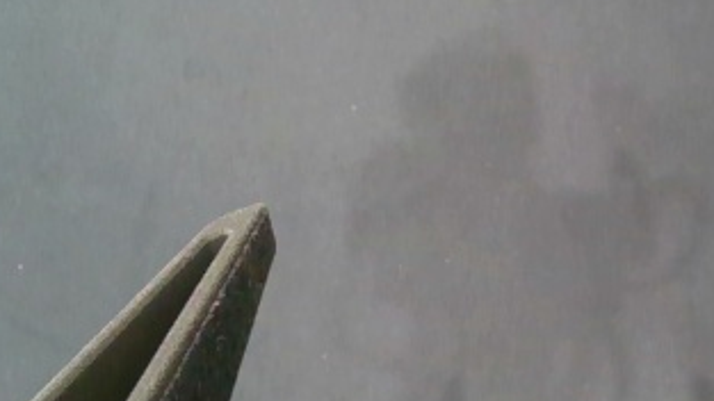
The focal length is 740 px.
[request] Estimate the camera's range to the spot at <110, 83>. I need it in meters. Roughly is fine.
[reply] approx. 0.40 meters
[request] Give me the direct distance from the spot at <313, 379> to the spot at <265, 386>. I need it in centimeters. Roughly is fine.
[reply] approx. 2 centimeters
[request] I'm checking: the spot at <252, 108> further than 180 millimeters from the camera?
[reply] yes
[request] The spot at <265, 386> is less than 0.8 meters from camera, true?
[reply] yes
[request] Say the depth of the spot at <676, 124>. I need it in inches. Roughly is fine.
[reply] approx. 12 inches
